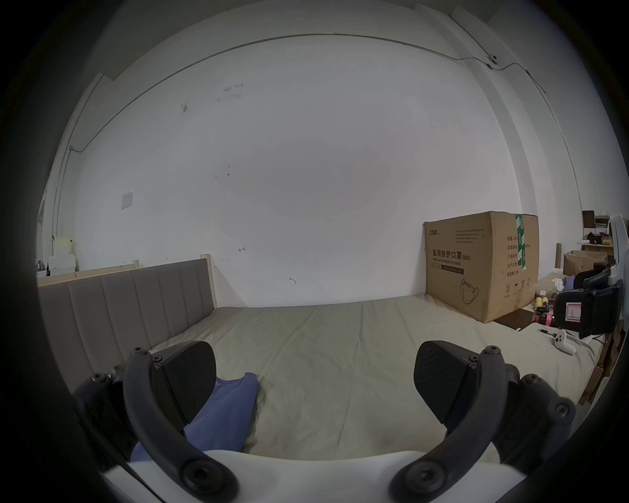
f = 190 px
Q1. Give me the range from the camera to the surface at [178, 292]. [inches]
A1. 31.5 in

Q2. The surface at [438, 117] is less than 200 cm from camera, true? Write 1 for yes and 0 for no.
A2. 1

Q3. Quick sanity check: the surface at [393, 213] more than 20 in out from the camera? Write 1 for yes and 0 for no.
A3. 1

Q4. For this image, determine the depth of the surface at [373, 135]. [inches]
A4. 43.8 in

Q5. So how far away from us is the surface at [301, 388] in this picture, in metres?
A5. 0.424 m

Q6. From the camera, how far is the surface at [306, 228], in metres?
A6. 1.165 m

